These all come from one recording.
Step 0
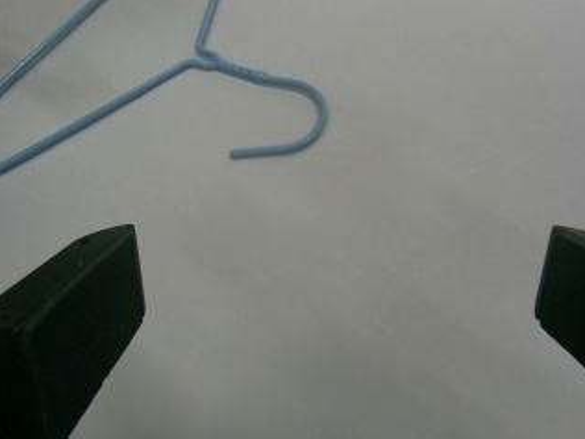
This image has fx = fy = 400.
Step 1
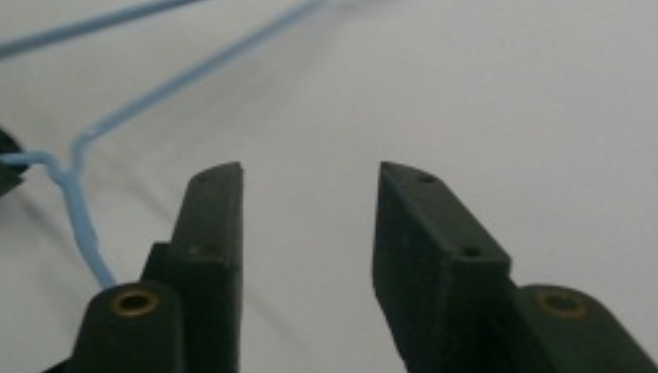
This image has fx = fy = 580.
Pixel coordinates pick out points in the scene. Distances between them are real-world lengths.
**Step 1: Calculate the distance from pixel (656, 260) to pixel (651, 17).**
Straight line: 0.139 m.

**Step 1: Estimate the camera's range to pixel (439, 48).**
It's 0.282 m away.

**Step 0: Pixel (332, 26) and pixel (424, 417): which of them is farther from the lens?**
The more distant is pixel (332, 26).

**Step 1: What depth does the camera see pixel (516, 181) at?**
That's 0.247 m.

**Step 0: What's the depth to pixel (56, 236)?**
About 0.206 m.

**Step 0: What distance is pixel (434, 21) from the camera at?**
Somewhere near 0.247 m.

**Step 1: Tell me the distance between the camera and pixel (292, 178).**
Roughly 0.236 m from the viewpoint.

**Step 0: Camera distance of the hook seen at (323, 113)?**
0.221 m, roughly.

